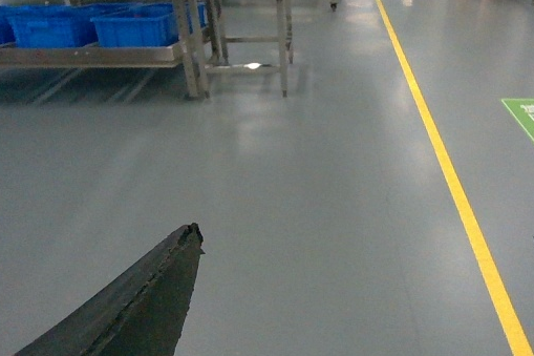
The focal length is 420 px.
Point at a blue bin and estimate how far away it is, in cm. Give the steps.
Position in the image: (141, 26)
Endpoints: (98, 34), (176, 22)
Apparent size = sqrt((176 - 98)^2 + (34 - 22)^2) = 79 px
Physical size: about 39.3 cm
Distance = focal length * physical size / apparent size = 420 * 39.3 / 79 = 208.9 cm
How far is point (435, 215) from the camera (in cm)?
161.6
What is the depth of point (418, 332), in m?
1.19
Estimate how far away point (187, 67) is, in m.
2.39
